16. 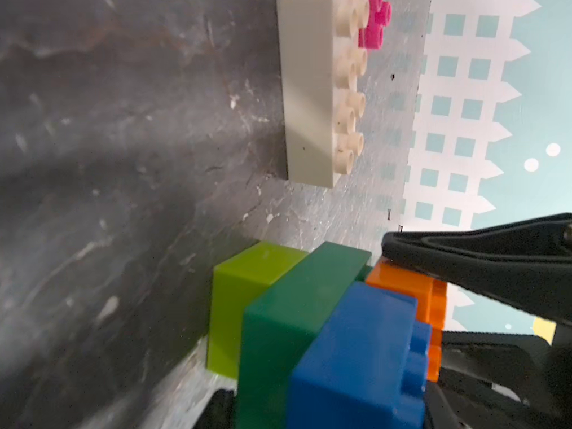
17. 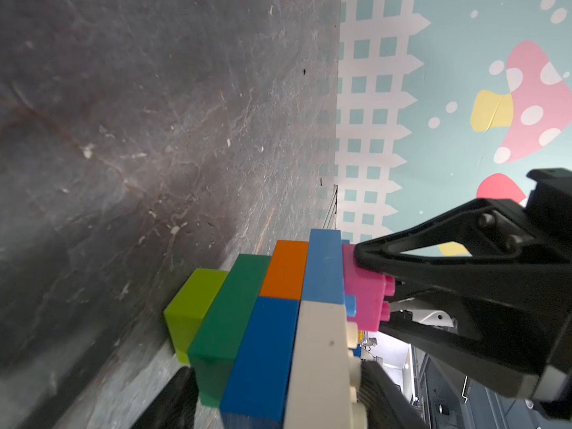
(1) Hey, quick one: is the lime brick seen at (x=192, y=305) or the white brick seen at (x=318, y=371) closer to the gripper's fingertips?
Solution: white brick
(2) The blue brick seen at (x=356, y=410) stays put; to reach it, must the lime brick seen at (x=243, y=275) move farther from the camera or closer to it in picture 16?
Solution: closer
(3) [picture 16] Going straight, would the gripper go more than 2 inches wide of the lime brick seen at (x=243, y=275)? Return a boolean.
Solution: False
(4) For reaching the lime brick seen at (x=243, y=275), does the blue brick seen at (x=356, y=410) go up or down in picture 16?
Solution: up
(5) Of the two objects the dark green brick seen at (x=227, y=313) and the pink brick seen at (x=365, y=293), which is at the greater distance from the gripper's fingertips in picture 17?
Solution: pink brick
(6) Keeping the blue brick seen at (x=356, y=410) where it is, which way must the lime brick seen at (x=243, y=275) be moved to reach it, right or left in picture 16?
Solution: right
